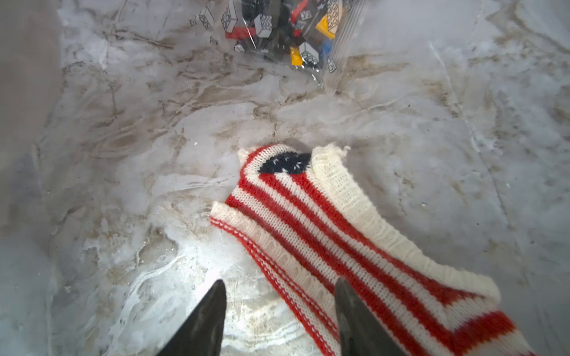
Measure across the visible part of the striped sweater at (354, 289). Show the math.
True span ~ 8.4 cm
Endpoints: (311, 336), (403, 236)
Apparent span = sqrt((403 - 311)**2 + (336 - 236)**2) = 136 px
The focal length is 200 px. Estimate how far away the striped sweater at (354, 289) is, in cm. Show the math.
Distance from the camera = focal length * true span / apparent span = 200 * 8.4 / 136 = 12.4 cm
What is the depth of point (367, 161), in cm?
14.8
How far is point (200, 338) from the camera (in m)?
0.065
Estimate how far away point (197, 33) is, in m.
0.195
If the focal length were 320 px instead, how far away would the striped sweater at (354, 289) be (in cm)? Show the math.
Distance from the camera = focal length * true span / apparent span = 320 * 8.4 / 136 = 19.8 cm
